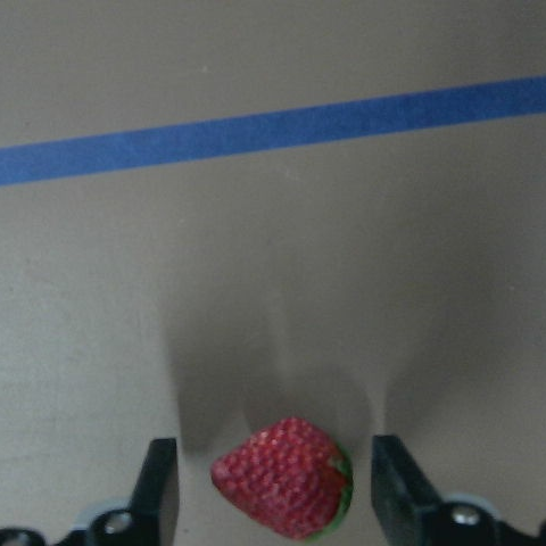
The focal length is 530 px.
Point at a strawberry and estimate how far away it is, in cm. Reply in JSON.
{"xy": [289, 478], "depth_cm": 14.4}
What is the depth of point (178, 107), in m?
0.145
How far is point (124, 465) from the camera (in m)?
0.164
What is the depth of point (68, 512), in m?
0.166
